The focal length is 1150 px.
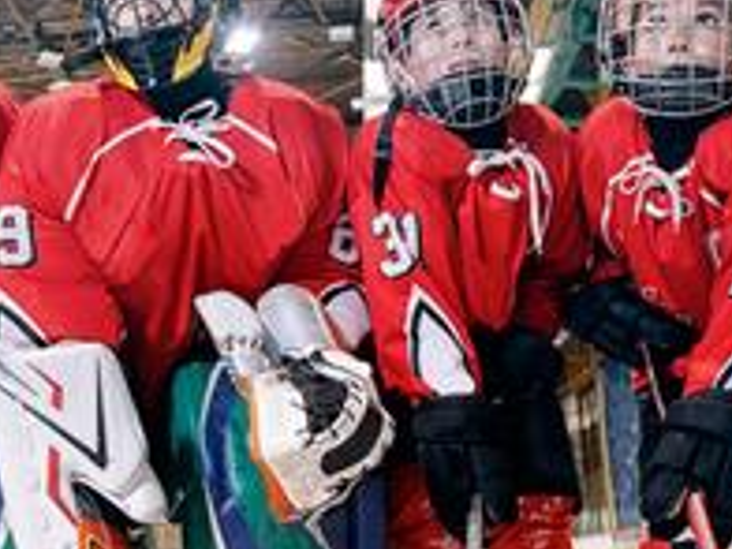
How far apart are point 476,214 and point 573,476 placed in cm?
49

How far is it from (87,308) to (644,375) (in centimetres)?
102

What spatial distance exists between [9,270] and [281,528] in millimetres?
578

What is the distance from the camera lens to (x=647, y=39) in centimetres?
197

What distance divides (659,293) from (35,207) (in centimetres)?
106

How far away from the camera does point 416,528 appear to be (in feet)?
6.28

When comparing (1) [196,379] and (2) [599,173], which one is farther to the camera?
(2) [599,173]

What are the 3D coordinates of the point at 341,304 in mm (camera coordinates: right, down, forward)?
(-48, 54, 1923)

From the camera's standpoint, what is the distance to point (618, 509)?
735 inches

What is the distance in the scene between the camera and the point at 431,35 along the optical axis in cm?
196

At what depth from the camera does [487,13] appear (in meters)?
1.95

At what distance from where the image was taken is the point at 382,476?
1856 mm

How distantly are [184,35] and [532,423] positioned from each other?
86 centimetres

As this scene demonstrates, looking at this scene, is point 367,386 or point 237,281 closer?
point 367,386

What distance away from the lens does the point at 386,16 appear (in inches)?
79.2

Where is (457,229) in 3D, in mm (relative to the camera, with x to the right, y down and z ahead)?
(140, -66, 1956)

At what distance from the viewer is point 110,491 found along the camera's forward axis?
146cm

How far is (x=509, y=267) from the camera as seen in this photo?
200cm

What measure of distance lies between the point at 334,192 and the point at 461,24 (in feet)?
1.07

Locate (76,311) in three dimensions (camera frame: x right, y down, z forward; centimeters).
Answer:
(-45, 6, 174)
